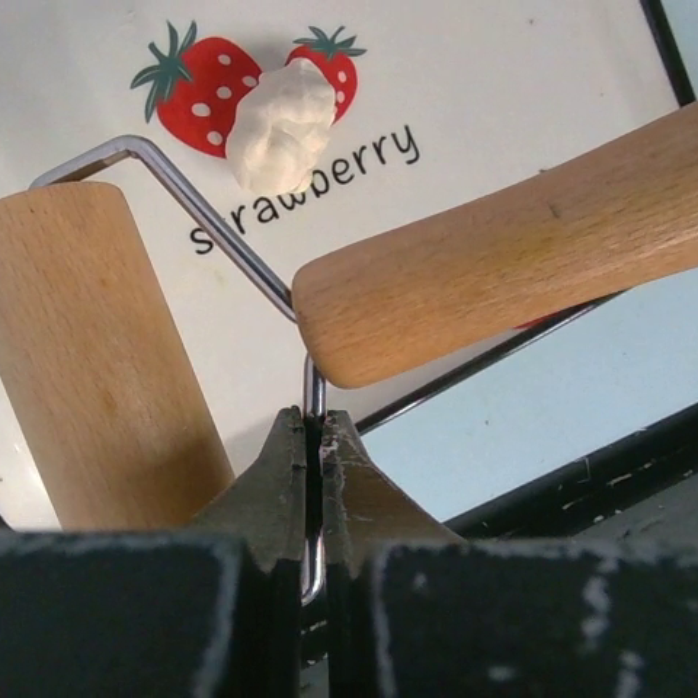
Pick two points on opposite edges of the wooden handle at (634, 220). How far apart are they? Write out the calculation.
Actual size ≈ 2.6 cm
Edge pixels: (605, 146), (657, 277)
Size in pixels = sqrt((657 - 605)^2 + (277 - 146)^2) = 141 px
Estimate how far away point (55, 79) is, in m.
0.248
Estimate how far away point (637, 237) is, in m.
0.109
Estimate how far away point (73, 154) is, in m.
0.252
